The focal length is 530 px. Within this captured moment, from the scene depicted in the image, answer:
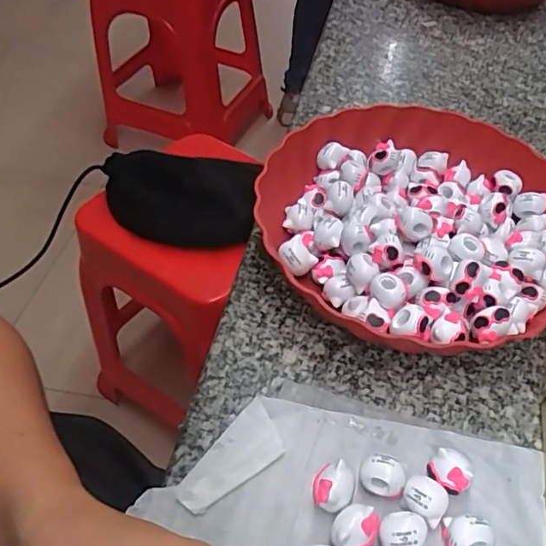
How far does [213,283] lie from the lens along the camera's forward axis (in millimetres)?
739

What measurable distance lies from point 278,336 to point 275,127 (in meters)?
1.78

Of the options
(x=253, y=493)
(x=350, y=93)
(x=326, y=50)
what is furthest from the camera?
(x=326, y=50)

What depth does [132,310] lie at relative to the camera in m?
1.15

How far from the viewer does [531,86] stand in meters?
0.59

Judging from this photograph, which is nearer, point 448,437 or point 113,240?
point 448,437

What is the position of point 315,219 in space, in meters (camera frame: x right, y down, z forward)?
(0.034, -0.042, 0.417)

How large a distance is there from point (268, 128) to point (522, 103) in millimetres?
1568

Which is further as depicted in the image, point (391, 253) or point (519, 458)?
point (391, 253)

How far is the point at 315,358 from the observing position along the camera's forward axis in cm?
35.5

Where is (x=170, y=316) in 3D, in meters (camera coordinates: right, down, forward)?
(-0.143, 0.063, 0.784)

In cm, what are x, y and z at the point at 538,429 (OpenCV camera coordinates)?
(16.9, 10.0, 31.5)

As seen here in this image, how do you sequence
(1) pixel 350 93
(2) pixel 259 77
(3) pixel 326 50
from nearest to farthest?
(1) pixel 350 93
(3) pixel 326 50
(2) pixel 259 77

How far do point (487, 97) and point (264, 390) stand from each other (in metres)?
0.44

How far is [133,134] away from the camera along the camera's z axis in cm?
177.6

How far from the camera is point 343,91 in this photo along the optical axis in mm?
581

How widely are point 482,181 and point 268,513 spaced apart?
319mm

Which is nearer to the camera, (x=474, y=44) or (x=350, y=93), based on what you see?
(x=350, y=93)

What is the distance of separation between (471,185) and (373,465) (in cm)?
27.0

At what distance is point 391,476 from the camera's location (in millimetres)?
278

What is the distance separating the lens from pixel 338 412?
0.33m

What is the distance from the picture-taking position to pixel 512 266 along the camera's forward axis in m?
0.35

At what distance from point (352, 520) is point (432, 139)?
12.93 inches
